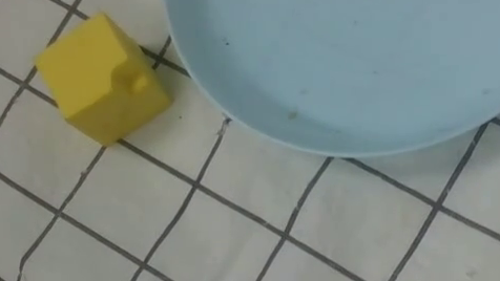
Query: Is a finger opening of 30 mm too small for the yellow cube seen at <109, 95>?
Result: yes
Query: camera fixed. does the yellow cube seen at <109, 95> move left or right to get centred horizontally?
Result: right
